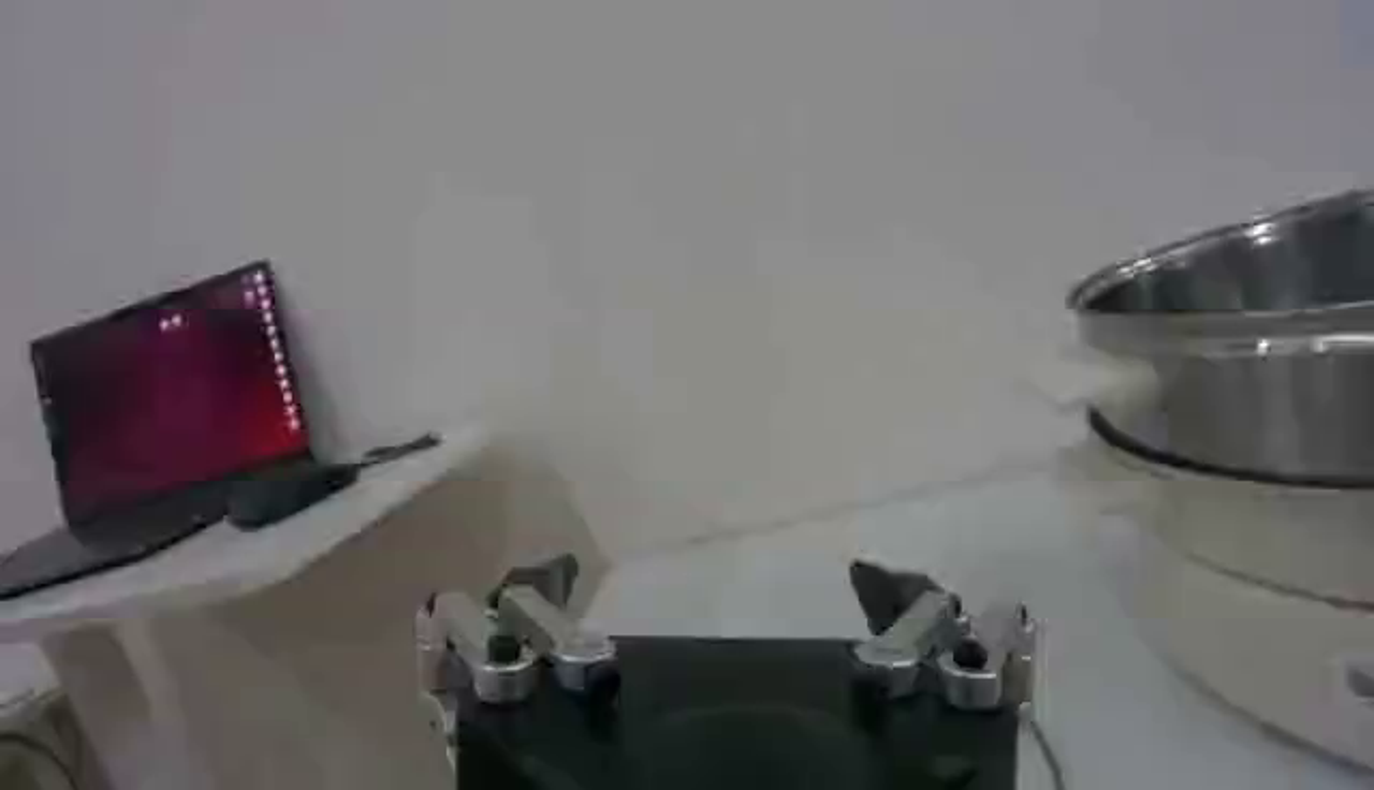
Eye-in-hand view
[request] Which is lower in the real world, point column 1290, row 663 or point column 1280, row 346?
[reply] point column 1290, row 663
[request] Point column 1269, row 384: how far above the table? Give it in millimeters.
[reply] 196 millimeters
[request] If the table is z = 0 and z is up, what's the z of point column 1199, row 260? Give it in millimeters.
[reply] 205 millimeters
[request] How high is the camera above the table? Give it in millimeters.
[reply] 320 millimeters
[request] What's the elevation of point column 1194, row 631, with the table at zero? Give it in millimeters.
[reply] 50 millimeters
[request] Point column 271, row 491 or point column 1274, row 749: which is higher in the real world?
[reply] point column 271, row 491
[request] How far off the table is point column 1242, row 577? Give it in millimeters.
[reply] 94 millimeters
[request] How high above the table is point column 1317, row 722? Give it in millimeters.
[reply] 31 millimeters
